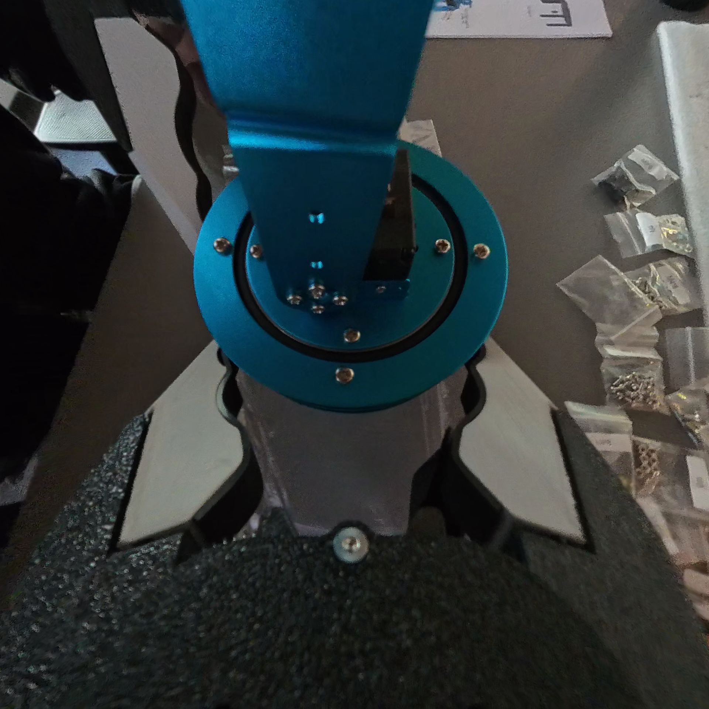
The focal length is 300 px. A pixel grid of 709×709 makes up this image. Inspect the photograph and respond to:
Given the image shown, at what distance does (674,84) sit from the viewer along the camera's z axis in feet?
0.829

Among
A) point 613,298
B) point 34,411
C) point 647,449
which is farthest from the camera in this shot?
point 34,411

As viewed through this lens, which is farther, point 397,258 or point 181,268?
point 181,268

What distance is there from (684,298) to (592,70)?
219 millimetres

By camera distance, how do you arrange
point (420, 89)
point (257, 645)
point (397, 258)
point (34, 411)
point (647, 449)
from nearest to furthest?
point (257, 645) → point (397, 258) → point (647, 449) → point (420, 89) → point (34, 411)

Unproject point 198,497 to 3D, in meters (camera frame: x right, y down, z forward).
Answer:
(-0.033, 0.030, 0.063)

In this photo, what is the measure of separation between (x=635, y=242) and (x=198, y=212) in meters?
0.286

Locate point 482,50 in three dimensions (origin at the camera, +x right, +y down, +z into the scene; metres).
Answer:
(0.116, -0.275, 0.269)

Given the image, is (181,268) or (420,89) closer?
(181,268)

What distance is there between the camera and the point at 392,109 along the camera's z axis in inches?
1.78

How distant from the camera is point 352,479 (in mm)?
186

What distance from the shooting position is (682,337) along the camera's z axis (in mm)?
202

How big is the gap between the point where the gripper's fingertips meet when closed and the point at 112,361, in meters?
0.176

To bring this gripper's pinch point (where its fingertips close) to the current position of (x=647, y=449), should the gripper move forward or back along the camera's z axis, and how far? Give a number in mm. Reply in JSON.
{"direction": "forward", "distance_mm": 36}

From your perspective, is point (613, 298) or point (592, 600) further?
point (613, 298)

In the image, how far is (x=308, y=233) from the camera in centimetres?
6.7

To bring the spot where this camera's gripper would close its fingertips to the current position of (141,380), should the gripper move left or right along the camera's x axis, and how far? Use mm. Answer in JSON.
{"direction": "left", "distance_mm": 144}

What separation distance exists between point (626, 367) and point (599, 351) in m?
0.019

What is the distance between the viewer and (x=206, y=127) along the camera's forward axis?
0.825 feet

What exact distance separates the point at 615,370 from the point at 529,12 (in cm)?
33.9

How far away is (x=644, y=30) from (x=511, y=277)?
0.290 meters

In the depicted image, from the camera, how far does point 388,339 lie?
0.343ft

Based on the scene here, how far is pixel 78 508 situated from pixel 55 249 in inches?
14.63

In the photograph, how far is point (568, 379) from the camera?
20.0 cm

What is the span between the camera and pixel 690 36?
0.866 feet

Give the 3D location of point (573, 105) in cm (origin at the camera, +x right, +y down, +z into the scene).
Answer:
(18.7, -21.2, 25.4)

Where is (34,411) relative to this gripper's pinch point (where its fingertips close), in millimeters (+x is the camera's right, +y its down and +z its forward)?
(-339, 75, 164)
